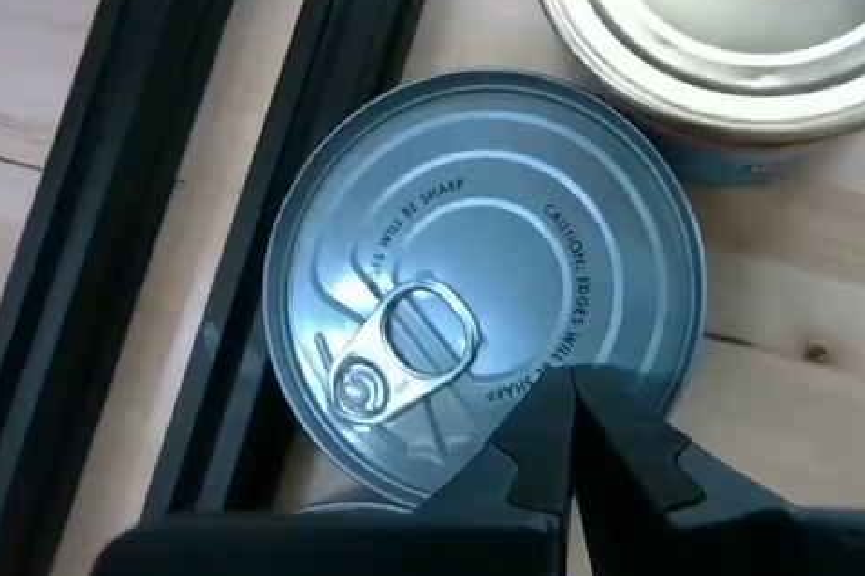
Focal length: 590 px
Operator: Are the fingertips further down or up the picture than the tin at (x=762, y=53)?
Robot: Down.
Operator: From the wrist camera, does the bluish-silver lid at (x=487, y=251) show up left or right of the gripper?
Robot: Left.
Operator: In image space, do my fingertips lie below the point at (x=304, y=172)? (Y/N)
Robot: Y.
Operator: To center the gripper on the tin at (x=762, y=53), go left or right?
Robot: Right.
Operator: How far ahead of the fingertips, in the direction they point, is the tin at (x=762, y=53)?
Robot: Approx. 1 cm.
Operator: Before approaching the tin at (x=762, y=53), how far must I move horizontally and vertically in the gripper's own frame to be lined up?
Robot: Right by 3 cm, up by 6 cm.
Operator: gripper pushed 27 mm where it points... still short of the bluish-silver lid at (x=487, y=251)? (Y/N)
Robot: N.
